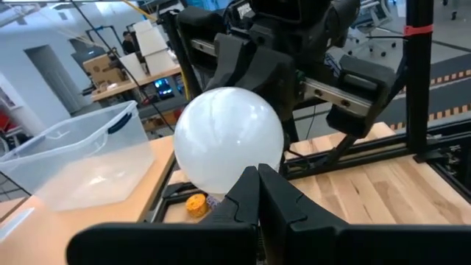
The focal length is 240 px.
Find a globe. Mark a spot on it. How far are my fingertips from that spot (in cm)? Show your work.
Where the fingertips would meet: pixel (259, 176), depth ≈ 11.0 cm
Globe: pixel (228, 140), depth ≈ 11.4 cm
Ahead = object depth - fingertip depth = 11.4 - 11.0 = 0.4 cm
Right of the fingertips ≈ -1.4 cm
Down from the fingertips ≈ -1.6 cm
Distance = √(ahead² + right² + down²) = √(0.4² + (-1.4)² + (-1.6)²) = 2.2 cm
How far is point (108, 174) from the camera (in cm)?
83.1
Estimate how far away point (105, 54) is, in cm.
229.3
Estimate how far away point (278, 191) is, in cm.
7.7
